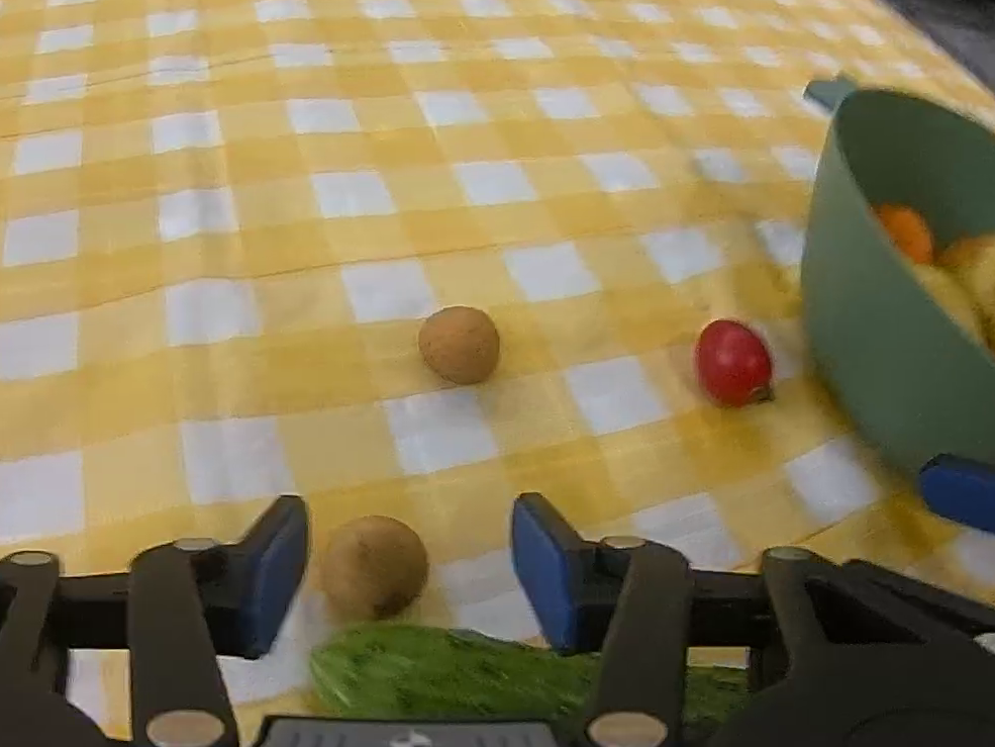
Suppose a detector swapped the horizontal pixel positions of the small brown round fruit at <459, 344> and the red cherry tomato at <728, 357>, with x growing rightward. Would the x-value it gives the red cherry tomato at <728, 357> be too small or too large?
too small
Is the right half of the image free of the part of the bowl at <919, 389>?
no
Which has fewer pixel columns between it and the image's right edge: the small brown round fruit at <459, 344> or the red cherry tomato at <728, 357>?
the red cherry tomato
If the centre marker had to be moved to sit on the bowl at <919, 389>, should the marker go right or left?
right
